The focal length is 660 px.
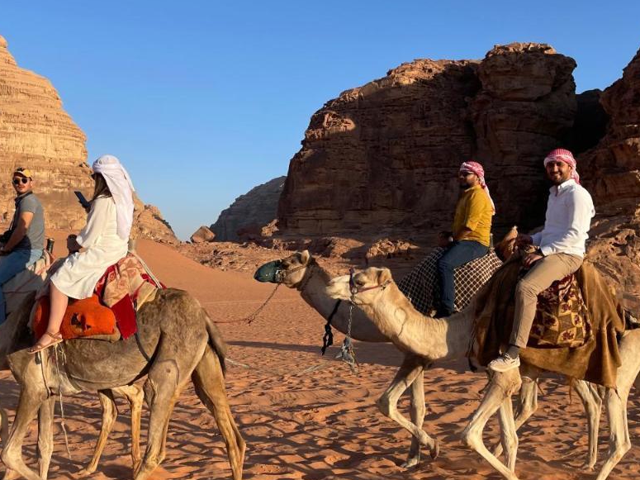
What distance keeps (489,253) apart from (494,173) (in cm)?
4580

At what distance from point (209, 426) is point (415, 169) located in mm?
48508

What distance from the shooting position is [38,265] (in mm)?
5789

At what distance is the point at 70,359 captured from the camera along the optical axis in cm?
473

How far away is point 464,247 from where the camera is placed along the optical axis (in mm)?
6175

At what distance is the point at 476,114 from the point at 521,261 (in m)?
49.0

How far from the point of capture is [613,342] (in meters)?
5.08

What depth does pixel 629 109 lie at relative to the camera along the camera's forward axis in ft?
127

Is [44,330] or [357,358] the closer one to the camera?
[44,330]

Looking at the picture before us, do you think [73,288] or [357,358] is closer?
[73,288]

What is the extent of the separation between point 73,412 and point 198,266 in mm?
31358

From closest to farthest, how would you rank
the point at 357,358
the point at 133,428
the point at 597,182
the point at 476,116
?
1. the point at 133,428
2. the point at 357,358
3. the point at 597,182
4. the point at 476,116

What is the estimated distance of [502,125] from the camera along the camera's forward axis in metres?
49.5

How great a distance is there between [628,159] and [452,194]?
17973 millimetres

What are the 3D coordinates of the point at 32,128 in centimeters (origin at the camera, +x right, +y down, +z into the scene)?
(-3254, -1263, 7231)

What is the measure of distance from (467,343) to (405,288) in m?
1.03

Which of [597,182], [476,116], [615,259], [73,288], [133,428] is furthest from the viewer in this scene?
[476,116]

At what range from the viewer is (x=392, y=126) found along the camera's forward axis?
185ft

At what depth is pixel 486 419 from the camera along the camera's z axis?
15.8 ft

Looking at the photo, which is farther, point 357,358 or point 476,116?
point 476,116

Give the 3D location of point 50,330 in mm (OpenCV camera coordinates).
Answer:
(-1883, 636, 4512)

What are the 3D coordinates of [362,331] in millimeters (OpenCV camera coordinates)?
(353, 765, 5588)

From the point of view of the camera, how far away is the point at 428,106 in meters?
55.0
